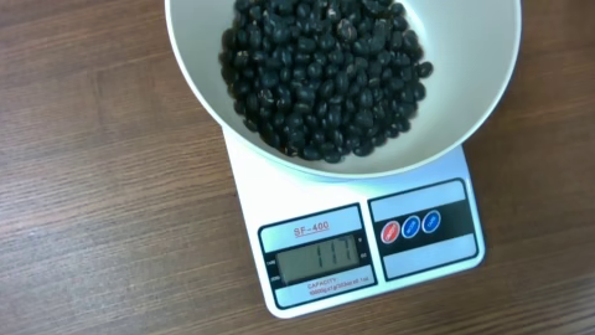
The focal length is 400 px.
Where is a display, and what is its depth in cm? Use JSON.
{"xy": [309, 261], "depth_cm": 26.0}
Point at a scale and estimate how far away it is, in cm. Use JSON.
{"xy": [356, 240], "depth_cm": 26.3}
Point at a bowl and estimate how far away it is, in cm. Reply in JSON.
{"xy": [466, 29], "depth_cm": 22.7}
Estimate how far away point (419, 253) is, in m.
0.268
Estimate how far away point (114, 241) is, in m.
0.268
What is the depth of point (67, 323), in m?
0.261
